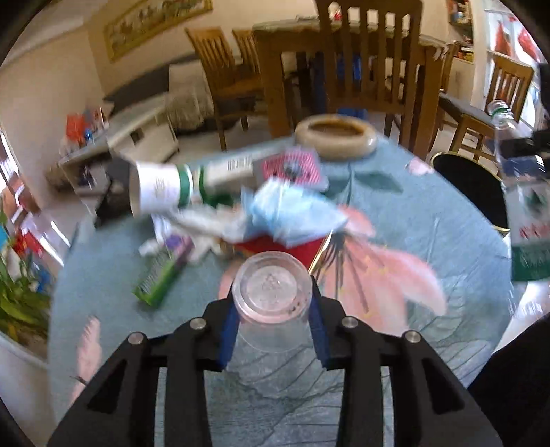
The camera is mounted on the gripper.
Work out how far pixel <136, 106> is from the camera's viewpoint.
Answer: 1948 mm
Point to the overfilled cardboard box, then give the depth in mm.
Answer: Overfilled cardboard box not visible
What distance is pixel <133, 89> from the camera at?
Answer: 2014 mm
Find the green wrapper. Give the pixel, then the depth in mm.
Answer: <159, 280>, 173 mm
